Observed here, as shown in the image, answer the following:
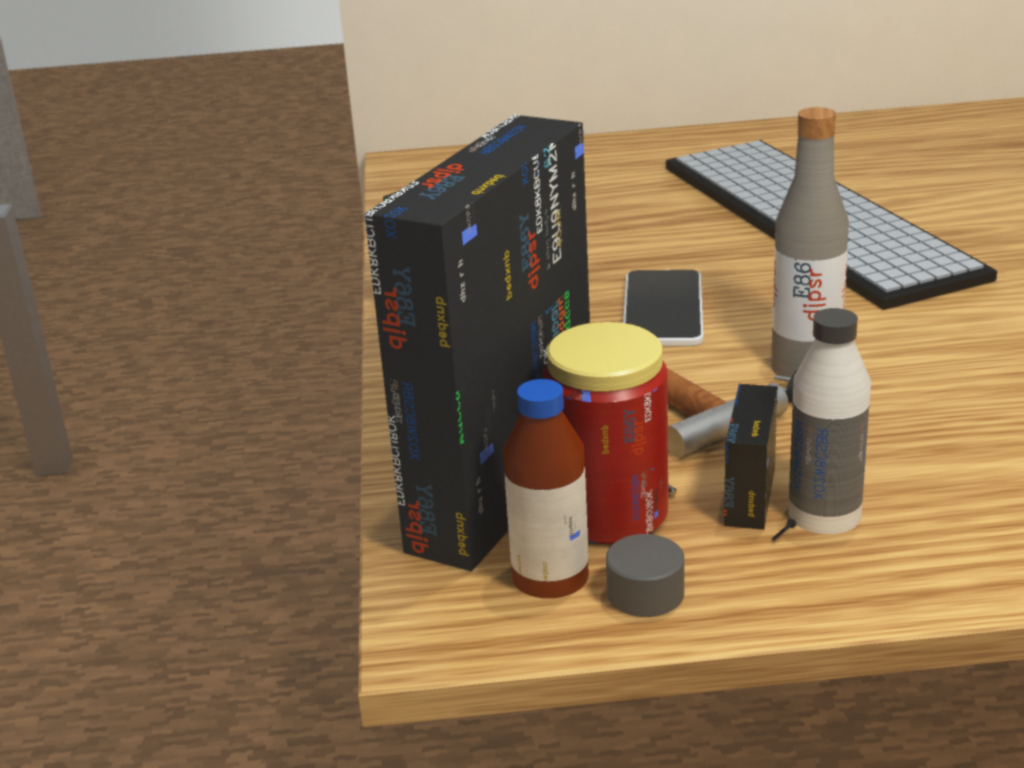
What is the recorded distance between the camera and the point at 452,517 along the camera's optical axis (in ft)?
3.347

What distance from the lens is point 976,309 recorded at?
1351mm

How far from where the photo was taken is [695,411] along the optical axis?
1.188 metres

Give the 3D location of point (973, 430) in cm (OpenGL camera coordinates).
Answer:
(37.1, -3.7, -116.5)

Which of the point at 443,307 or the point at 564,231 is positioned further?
the point at 564,231

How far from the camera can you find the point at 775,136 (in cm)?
179.4

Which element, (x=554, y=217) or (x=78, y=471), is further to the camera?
(x=78, y=471)

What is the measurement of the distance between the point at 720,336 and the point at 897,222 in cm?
29.0

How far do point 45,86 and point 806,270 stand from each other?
15.159 ft

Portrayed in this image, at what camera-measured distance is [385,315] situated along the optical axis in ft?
3.161

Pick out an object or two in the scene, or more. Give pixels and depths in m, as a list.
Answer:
- bottle (808, 243): 1.187 m
- keyboard (876, 233): 1.476 m

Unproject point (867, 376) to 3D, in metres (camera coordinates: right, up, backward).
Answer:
(0.248, 0.005, -1.010)

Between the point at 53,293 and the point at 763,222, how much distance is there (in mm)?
2563

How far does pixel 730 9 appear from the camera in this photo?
1.782 metres

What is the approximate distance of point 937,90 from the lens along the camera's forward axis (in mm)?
1855

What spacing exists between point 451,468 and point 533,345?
120 mm

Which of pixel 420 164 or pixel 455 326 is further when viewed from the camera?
pixel 420 164

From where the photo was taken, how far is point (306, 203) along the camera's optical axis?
13.456 ft
